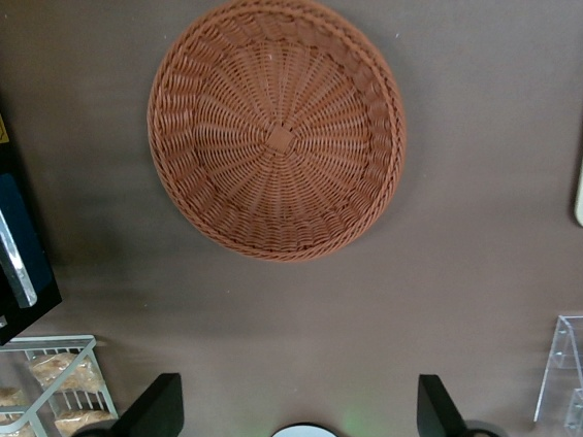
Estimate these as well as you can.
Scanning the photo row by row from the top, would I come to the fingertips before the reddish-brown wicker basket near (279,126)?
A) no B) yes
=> A) no
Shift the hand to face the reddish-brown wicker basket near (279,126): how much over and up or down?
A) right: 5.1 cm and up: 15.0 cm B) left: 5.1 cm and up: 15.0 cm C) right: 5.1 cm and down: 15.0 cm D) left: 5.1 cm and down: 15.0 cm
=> B) left: 5.1 cm and up: 15.0 cm
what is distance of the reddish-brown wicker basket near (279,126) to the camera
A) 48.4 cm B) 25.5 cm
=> A) 48.4 cm
